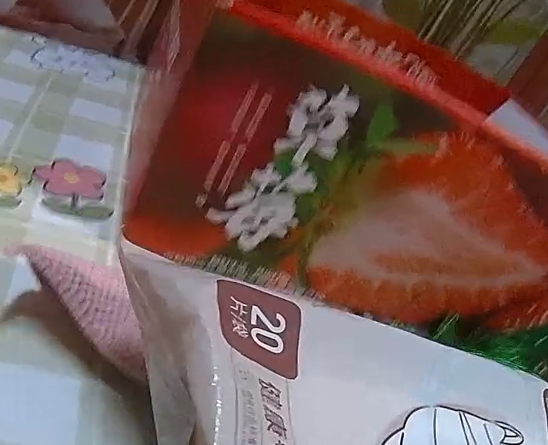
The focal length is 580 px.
Ranking point (87, 66) and point (319, 210) by distance from the camera, which comes out farther?
Answer: Point (87, 66).
Depth-wise, how much farther is point (131, 214) than point (80, 429)?
Answer: About 81 millimeters.
what's the real distance point (87, 66) to point (108, 303)
Answer: About 300 millimeters.
Check whether point (108, 303) lies at a greater depth than point (524, 303).
Answer: No.
Please tell me the depth of point (165, 15) as seen from the camera.
Answer: About 601 millimeters.
